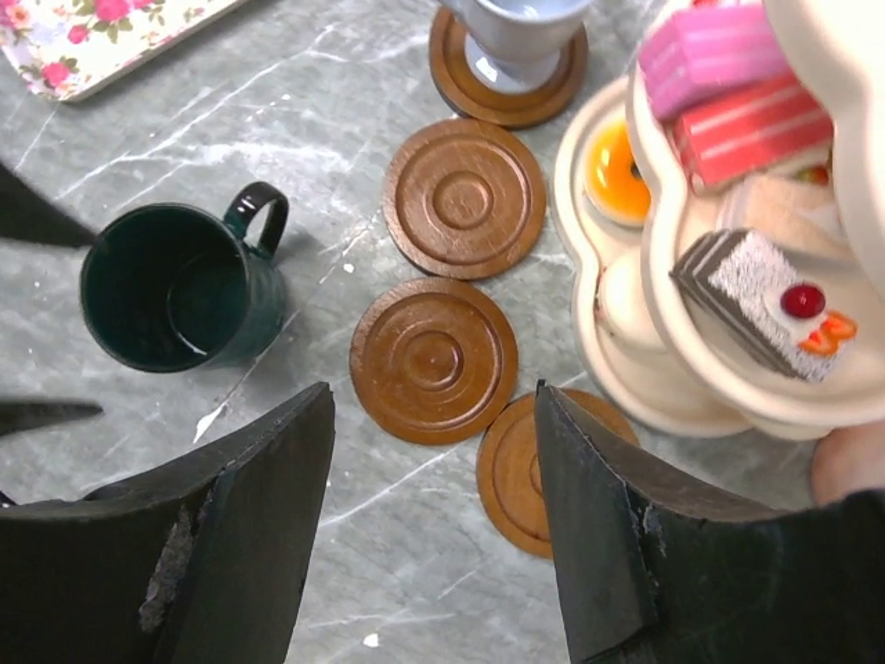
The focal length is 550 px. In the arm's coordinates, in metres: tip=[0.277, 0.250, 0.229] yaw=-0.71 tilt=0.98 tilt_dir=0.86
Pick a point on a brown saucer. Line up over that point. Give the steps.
Brown saucer: pixel (434, 358)
Spot straight below the gripper: (447, 391)
Gap right in the image ≈ -0.009 m
Gap up in the image ≈ 0.021 m
Image right, in the arm's axes = (cos(yaw), sin(yaw)) = (cos(-0.71), sin(-0.71)) = (0.758, -0.652)
Image up, in the arm's axes = (-sin(yaw), cos(yaw)) = (0.652, 0.758)
Move = gap right × image right + gap up × image up = -0.009 × (0.758, -0.652) + 0.021 × (0.652, 0.758) = (0.007, 0.022) m
Goal = tip + move = (0.277, 0.250) + (0.007, 0.022) = (0.284, 0.272) m
Length of the move = √(0.007² + 0.022²) = 0.023 m
Lined up already (within 0.02 m)? 0.023 ≥ 0.02, so no
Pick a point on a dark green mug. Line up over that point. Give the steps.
Dark green mug: pixel (180, 296)
Spot straight below the gripper: (447, 391)
Gap right in the image ≈ -0.177 m
Gap up in the image ≈ 0.062 m
Image right, in the arm's axes = (cos(yaw), sin(yaw)) = (cos(-0.71), sin(-0.71)) = (0.758, -0.652)
Image up, in the arm's axes = (-sin(yaw), cos(yaw)) = (0.652, 0.758)
Move = gap right × image right + gap up × image up = -0.177 × (0.758, -0.652) + 0.062 × (0.652, 0.758) = (-0.094, 0.162) m
Goal = tip + move = (0.277, 0.250) + (-0.094, 0.162) = (0.183, 0.412) m
Length of the move = √((-0.094)² + 0.162²) = 0.187 m
Lined up already (within 0.02 m)? 0.187 ≥ 0.02, so no
